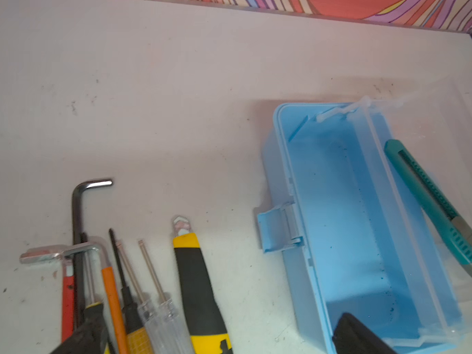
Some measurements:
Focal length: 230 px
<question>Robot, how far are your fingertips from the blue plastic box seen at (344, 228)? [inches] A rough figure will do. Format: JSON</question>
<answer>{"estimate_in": 11}</answer>
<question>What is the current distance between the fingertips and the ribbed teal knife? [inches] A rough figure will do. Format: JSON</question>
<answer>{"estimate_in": 11}</answer>
